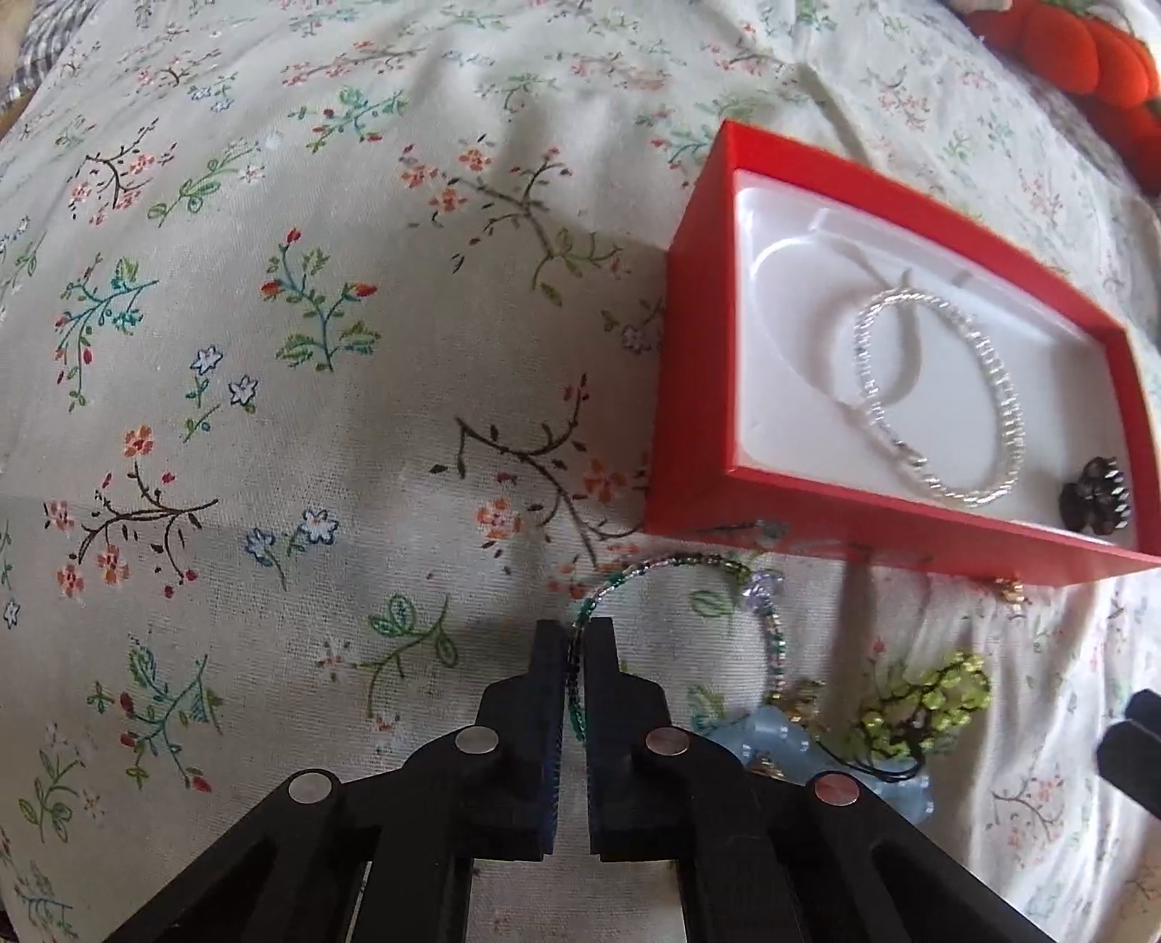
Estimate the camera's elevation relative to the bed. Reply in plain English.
The camera is at 12.5 centimeters.

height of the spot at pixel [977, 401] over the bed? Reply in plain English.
Its height is 3.9 centimeters.

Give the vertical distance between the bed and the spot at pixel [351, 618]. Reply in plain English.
Its height is 0.0 centimeters.

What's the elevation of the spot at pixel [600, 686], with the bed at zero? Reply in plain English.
Its height is 2.6 centimeters.

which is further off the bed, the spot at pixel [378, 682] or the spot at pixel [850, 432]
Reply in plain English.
It's the spot at pixel [850, 432].

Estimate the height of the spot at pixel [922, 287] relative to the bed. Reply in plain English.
Its height is 3.8 centimeters.

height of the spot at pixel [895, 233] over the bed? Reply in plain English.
Its height is 4.4 centimeters.

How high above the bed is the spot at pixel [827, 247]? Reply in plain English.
It's 3.5 centimeters up.

